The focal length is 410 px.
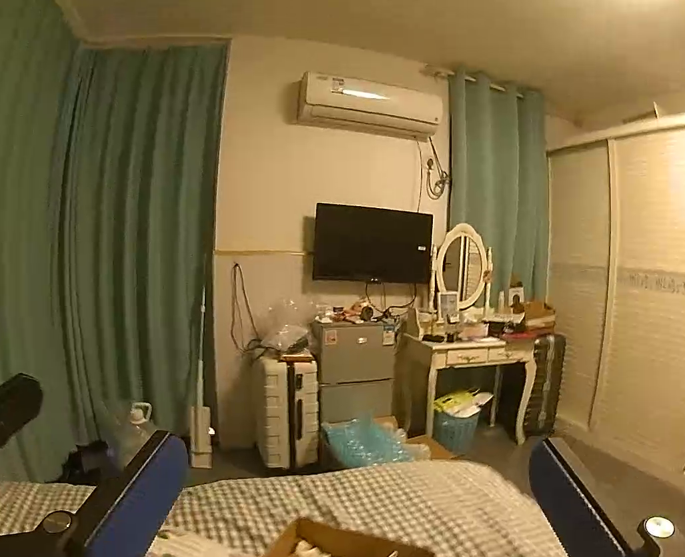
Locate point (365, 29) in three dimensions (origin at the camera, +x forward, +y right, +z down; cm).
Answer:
(215.7, 12.0, -151.3)

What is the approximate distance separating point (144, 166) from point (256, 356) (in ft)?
4.105

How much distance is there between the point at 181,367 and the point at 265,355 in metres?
0.569

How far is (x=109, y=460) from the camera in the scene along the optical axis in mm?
1752

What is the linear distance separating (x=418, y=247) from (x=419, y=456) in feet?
4.138

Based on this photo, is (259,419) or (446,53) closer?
(259,419)

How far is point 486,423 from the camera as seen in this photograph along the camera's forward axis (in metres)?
2.539

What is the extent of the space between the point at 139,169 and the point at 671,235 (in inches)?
117.13

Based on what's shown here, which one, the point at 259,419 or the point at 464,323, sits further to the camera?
the point at 464,323

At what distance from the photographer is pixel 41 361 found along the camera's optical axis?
1652mm

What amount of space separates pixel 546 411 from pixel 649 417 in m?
0.734

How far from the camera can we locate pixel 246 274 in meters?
2.250

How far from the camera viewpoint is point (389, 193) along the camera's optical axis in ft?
8.074

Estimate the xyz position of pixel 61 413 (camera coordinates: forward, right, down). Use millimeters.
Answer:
(1787, -1564, 699)

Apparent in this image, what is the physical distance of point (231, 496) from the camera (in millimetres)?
692

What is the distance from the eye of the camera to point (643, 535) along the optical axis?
0.055m

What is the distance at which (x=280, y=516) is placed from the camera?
2.134 ft

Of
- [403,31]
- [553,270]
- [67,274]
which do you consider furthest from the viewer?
[553,270]

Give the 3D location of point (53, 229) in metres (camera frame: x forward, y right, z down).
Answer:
(1.840, -1.578, -0.307)

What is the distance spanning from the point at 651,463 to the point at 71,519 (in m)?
2.610

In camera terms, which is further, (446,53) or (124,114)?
(446,53)

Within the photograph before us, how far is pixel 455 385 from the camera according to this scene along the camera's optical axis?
96.51 inches

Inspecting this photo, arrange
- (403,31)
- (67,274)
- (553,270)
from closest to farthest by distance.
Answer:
(67,274) < (403,31) < (553,270)
